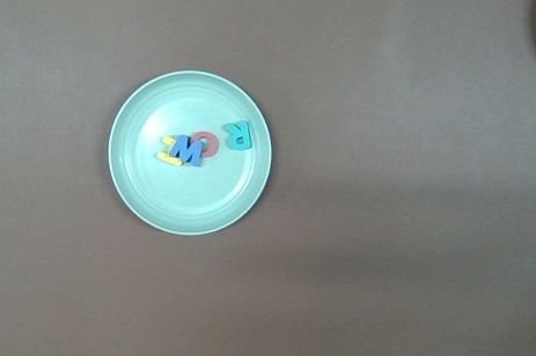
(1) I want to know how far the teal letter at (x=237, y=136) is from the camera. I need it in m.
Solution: I'd say 0.560 metres.
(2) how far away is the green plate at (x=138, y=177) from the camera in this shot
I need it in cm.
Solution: I'd estimate 56.9 centimetres.
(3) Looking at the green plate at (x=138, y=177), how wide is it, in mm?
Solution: Approximately 200 millimetres.
